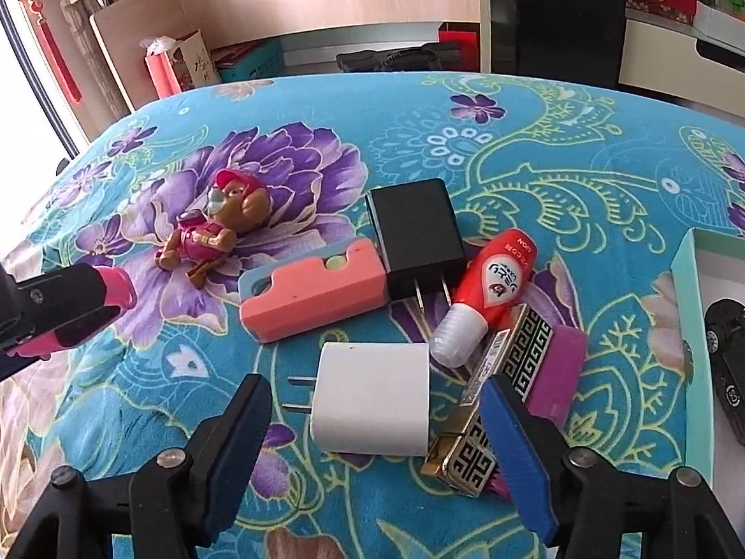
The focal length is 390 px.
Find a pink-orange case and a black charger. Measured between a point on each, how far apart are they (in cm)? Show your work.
Pink-orange case: at (310, 288), depth ≈ 17.3 cm
Black charger: at (417, 231), depth ≈ 18.0 cm
Gap across the image ≈ 5.5 cm
Depth gap = 18.0 - 17.3 = 0.7 cm
Straight-line distance = √(gap across the image² + depth gap²) = √(5.5² + 0.7²) = 5.5 cm
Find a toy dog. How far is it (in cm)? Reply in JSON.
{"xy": [215, 231], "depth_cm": 20.8}
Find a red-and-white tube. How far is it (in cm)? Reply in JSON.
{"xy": [485, 296], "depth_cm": 16.3}
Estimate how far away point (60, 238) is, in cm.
25.0
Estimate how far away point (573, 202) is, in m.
0.209
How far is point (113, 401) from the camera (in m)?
0.167
